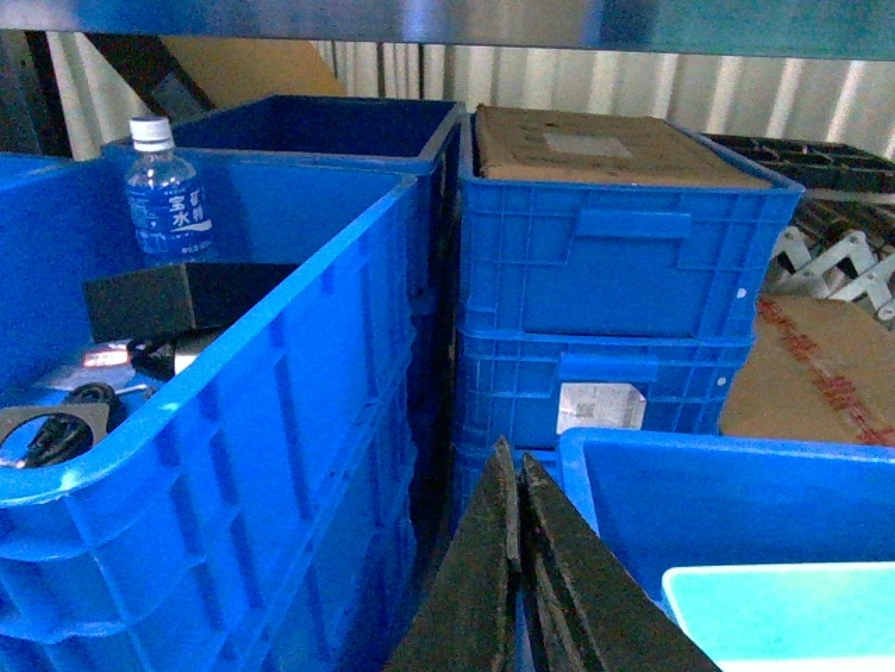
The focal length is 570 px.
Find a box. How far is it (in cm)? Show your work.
Location: (533, 146)
Edges: (479, 142), (719, 157)
Apparent span = sqrt((719 - 479)**2 + (157 - 142)**2) = 240 px
Real span ~ 28.0 cm
Distance from the camera = focal length * real span / apparent span = 570 * 28.0 / 240 = 66.5 cm
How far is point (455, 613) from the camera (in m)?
0.07
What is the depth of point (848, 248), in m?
1.01
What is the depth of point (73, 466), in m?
0.18
